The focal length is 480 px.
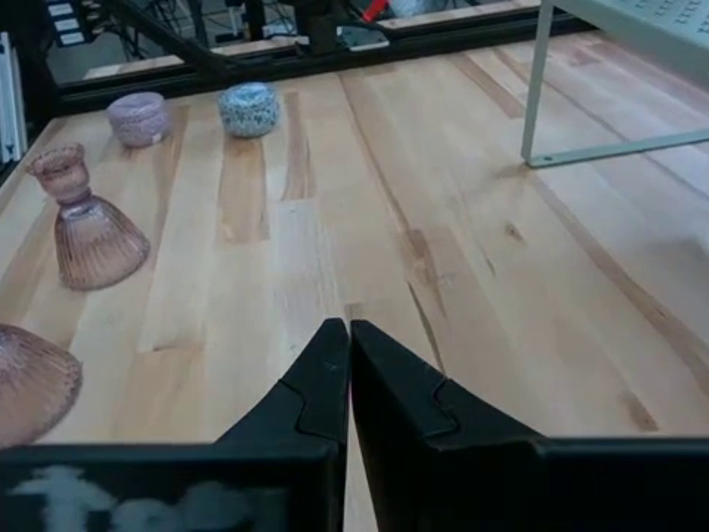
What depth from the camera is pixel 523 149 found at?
0.41 meters

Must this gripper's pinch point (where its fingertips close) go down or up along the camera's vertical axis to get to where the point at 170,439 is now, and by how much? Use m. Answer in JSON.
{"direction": "down", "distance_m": 0.072}

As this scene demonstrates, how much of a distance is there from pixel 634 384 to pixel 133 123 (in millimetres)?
477

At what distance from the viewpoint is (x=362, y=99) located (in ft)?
1.77

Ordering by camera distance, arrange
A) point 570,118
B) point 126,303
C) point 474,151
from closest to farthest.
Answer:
1. point 126,303
2. point 474,151
3. point 570,118

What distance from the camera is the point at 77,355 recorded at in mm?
286

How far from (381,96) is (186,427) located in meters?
0.42

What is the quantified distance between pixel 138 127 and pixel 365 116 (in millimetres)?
238

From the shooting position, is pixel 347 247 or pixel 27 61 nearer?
pixel 347 247

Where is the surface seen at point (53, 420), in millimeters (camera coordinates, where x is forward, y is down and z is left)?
(249, 85, 166)

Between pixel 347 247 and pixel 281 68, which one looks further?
pixel 281 68

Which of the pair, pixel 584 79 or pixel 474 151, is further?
pixel 584 79

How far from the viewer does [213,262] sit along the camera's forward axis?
0.34m

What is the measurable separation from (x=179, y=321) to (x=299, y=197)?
15.0 cm

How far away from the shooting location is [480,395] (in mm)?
252

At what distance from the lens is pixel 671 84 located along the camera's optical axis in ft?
1.65

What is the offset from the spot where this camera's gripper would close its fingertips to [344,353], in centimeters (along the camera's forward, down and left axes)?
(-2.3, -0.2, 0.2)

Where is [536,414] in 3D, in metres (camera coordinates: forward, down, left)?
(0.243, 0.073, -0.089)

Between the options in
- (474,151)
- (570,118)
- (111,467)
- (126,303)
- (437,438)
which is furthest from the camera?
(570,118)

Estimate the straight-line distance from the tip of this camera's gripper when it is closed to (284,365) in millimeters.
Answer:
172

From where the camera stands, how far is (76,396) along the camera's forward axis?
0.26 m

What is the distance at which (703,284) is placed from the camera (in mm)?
301

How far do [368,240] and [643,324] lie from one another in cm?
17.4

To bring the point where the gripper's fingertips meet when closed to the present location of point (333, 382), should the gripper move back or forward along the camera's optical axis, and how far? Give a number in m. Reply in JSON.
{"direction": "back", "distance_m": 0.035}

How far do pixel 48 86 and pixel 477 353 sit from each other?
0.60 metres

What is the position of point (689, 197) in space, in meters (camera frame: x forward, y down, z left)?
(0.365, -0.049, -0.239)

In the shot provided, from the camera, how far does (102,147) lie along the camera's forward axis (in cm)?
50.3
